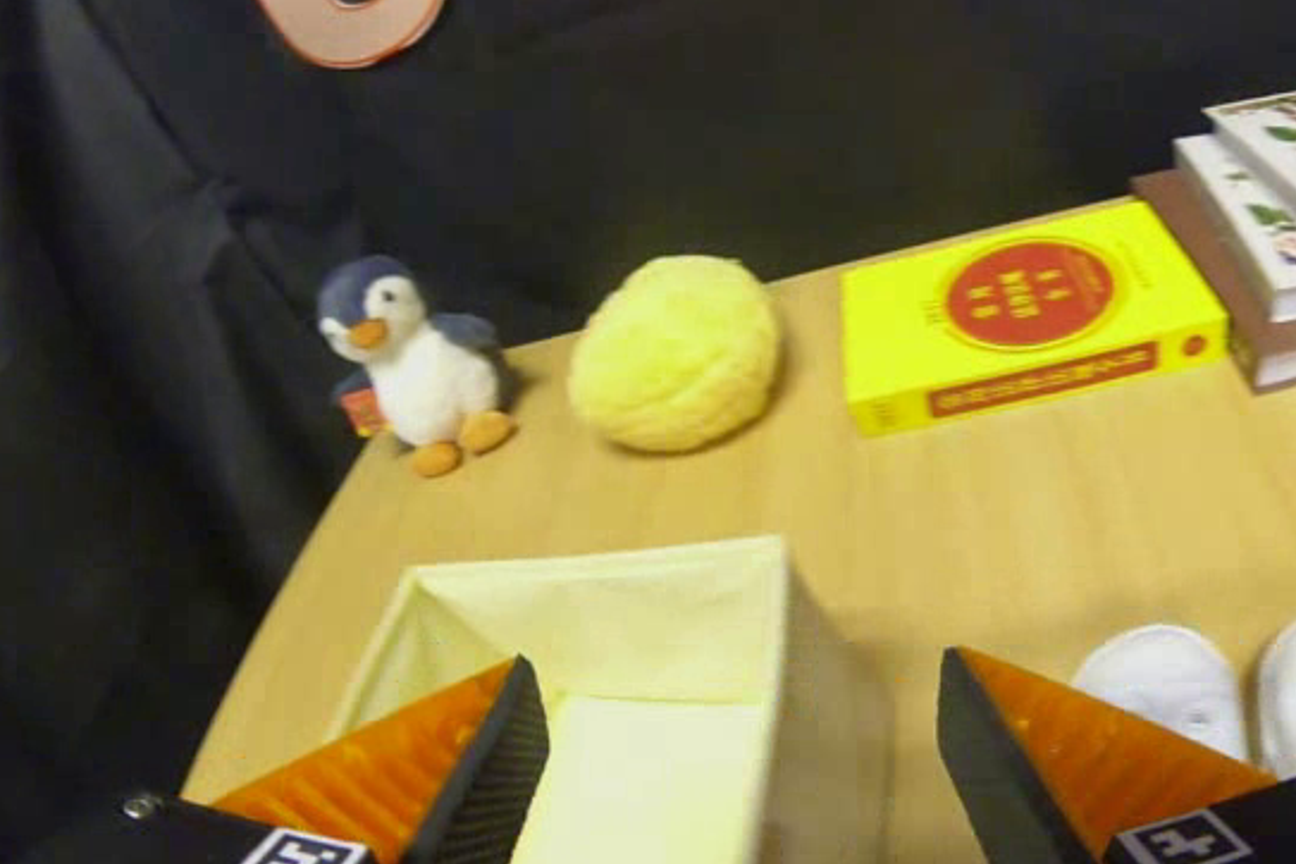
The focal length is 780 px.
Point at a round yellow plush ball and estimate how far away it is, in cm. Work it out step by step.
Position in the image: (676, 347)
Endpoints: (574, 354), (779, 354)
Size in pixels = 779 - 574 = 205 px
Real size ≈ 15.0 cm
Distance from the camera = focal length × real size / size in pixels = 780 × 15.0 / 205 = 57.1 cm
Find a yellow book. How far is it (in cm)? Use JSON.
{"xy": [1039, 311], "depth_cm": 52.2}
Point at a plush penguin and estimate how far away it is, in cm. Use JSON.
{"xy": [433, 359], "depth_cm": 68.6}
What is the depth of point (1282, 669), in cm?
25.3
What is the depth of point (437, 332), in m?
0.693
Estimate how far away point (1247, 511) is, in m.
0.359
